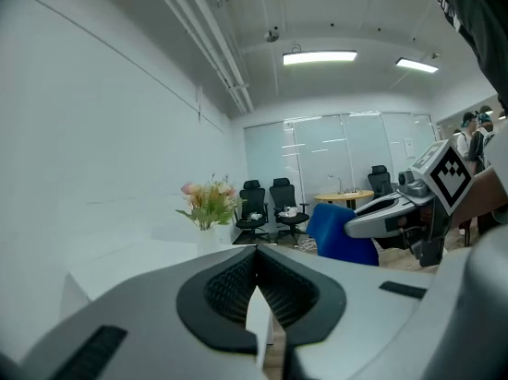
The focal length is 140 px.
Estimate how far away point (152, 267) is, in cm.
50.3
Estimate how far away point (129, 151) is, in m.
0.797
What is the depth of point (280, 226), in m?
2.652
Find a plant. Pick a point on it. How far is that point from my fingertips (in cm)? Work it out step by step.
Where the fingertips would meet: pixel (261, 242), depth: about 11.0 cm
Plant: pixel (209, 206), depth: about 37.5 cm
Ahead = object depth - fingertip depth = 37.5 - 11.0 = 26.5 cm
Right of the fingertips: about -12.8 cm
Down from the fingertips: about 2.5 cm
Straight-line distance = sqrt(ahead^2 + right^2 + down^2) = sqrt(26.5^2 + (-12.8)^2 + 2.5^2) = 29.5 cm
